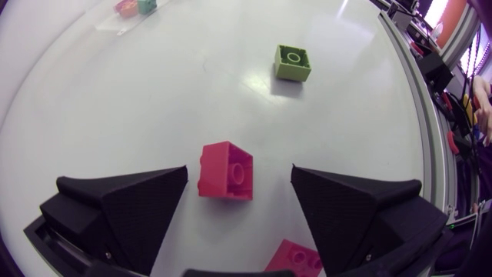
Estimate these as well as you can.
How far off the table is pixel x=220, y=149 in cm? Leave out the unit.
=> 4
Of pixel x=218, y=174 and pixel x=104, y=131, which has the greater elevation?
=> pixel x=218, y=174
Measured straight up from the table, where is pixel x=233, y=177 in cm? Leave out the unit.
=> 3
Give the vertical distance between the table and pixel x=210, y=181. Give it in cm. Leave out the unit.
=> 3
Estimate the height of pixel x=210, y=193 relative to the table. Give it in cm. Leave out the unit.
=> 3
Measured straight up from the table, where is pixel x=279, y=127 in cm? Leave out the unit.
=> 0
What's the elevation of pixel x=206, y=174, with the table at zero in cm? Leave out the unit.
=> 3
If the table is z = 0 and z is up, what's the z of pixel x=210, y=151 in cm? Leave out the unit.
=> 3
